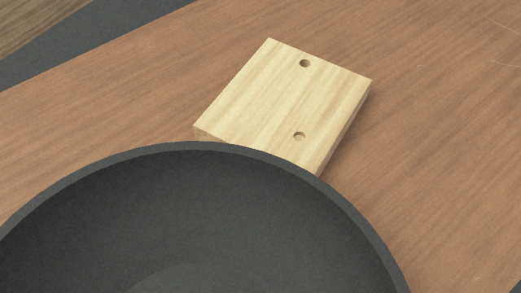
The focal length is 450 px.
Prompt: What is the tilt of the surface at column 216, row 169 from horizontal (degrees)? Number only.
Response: 69

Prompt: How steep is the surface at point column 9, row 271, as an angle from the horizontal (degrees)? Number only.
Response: 64

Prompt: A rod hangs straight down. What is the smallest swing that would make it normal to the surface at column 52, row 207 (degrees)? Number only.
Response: 79

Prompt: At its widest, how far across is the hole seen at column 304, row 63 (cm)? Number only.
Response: 0.7

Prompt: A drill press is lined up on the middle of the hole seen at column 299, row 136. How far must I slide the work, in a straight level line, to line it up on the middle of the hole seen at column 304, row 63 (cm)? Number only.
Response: 5.8

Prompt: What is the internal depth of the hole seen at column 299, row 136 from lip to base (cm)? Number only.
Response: 0.3

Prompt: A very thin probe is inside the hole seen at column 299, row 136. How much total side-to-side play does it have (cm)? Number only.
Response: 0.7

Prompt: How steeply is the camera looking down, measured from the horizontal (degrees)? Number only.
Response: 55

